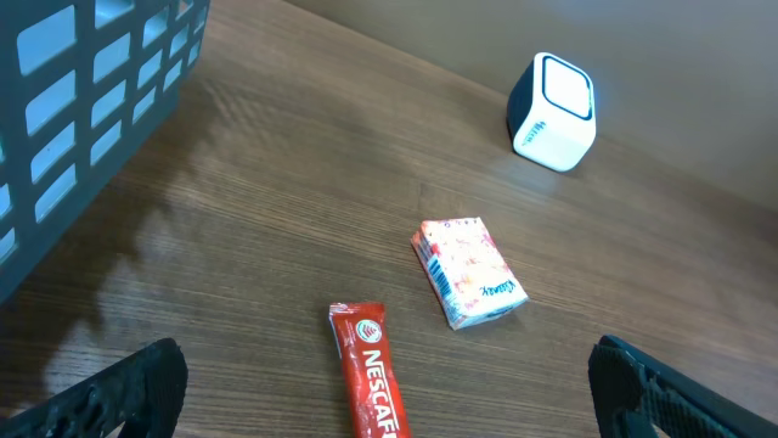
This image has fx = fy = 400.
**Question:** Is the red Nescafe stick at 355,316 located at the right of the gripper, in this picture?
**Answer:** No.

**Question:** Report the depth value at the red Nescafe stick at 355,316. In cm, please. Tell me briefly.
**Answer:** Roughly 22.2 cm from the viewpoint.

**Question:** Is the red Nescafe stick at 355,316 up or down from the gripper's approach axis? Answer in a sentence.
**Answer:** Shift down.

